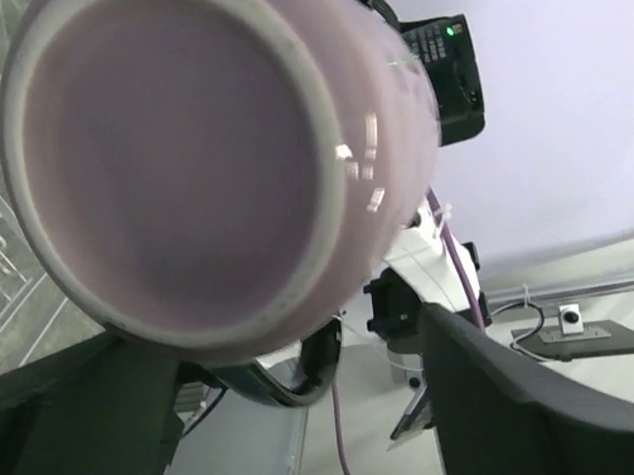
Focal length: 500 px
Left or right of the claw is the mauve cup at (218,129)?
left
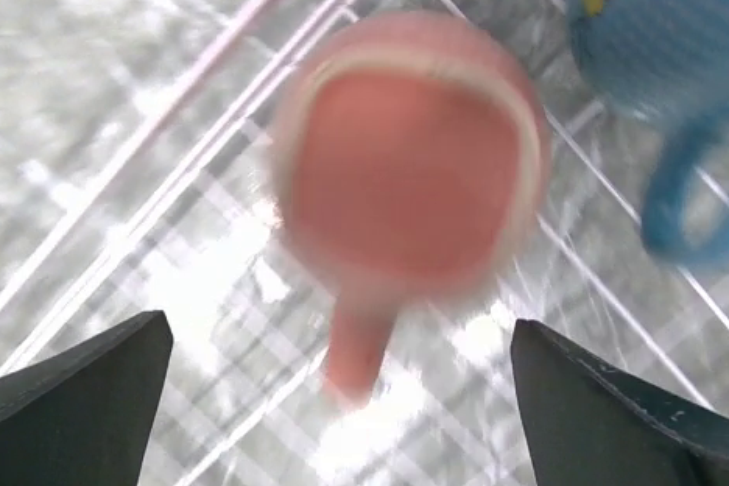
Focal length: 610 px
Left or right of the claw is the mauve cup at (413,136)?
right
